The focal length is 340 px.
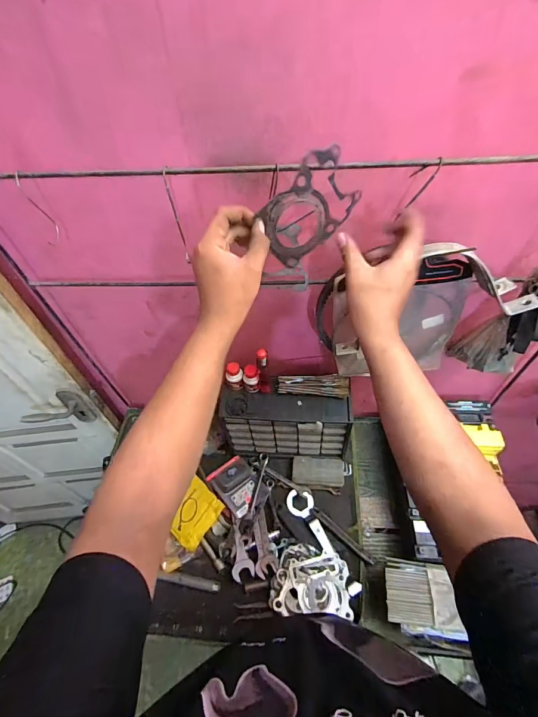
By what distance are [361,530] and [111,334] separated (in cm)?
72.6

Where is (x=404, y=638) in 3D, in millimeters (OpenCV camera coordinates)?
(254, 527, 644)

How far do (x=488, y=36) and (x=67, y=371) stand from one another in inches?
35.80

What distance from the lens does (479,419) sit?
2.612ft

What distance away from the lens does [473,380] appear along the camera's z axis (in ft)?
2.869

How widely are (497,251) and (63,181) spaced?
697 mm

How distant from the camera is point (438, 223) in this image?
538 millimetres

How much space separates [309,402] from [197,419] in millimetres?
426

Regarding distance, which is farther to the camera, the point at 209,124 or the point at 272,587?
the point at 272,587

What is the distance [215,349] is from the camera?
0.372 metres

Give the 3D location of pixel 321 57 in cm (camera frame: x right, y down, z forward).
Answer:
(6.1, -34.7, 39.5)

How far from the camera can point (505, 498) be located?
13.72 inches

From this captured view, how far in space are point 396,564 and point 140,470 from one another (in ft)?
1.945

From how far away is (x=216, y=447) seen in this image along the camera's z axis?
91.2cm

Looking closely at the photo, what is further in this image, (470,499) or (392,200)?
(392,200)

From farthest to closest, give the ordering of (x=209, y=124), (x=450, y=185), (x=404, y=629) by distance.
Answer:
(x=404, y=629), (x=450, y=185), (x=209, y=124)

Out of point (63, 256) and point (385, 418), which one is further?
point (63, 256)

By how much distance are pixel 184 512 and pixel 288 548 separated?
9.82 inches

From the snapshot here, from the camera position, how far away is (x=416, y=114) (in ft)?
1.404

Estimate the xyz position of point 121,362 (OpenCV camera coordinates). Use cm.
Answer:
(-36.9, 1.1, 85.5)

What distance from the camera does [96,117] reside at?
46.0 centimetres

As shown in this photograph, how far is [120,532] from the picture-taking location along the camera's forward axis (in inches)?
12.92

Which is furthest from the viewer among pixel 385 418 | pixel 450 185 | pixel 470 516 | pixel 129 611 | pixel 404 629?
pixel 404 629
